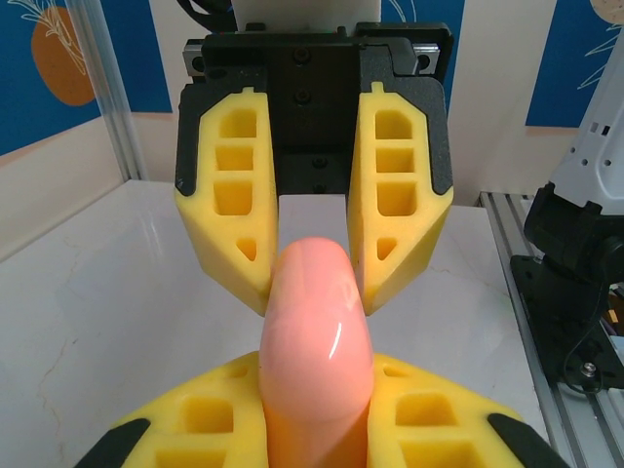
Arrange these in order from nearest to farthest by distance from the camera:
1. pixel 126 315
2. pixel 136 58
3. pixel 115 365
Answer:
pixel 115 365, pixel 126 315, pixel 136 58

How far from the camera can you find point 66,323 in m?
0.448

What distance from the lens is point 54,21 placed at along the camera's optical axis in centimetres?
64.7

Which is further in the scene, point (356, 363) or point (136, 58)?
point (136, 58)

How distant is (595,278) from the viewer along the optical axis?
1.165 feet

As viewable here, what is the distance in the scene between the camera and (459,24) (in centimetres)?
57.6

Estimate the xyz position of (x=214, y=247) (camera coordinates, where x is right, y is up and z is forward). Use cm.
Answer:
(-2.6, -0.4, 10.0)

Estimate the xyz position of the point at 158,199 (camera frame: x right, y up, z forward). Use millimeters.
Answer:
(-292, 64, 724)

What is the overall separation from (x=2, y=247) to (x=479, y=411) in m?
0.738

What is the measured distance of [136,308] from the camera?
466 mm

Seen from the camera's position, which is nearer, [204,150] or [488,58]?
[204,150]

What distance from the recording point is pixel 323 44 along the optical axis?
0.124 metres

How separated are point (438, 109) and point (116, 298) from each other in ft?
1.583

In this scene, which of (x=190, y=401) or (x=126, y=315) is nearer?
(x=190, y=401)

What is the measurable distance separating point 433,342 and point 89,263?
0.479m

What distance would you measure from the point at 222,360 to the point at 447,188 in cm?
34.9

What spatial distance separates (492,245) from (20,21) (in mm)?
798

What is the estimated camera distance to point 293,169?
0.162m

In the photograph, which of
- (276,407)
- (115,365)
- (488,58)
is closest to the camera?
(276,407)

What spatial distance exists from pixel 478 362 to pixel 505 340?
48 millimetres

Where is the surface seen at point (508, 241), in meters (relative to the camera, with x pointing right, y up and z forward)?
(0.289, -0.012, 0.563)

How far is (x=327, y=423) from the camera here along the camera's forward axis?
0.205ft

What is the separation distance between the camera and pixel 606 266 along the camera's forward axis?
1.108 feet
